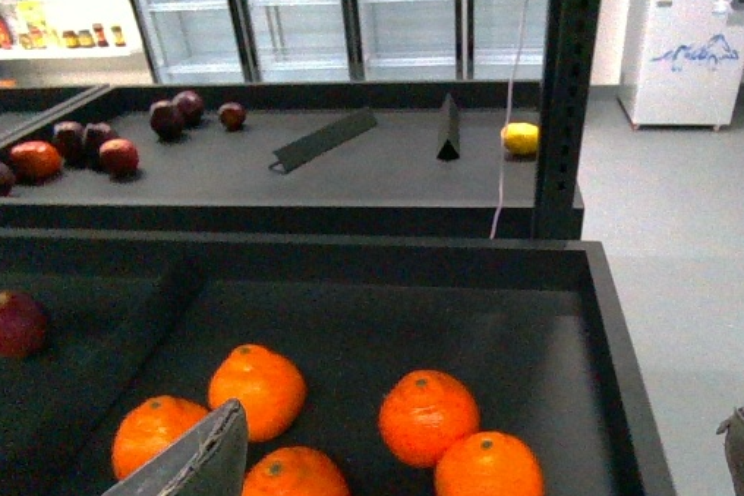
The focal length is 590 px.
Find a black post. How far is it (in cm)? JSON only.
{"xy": [570, 88], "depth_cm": 71.4}
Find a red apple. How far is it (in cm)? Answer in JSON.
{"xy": [9, 322], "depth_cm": 73.4}
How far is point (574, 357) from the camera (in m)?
0.735
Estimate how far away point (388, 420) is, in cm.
55.8
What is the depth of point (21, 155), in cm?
113.0
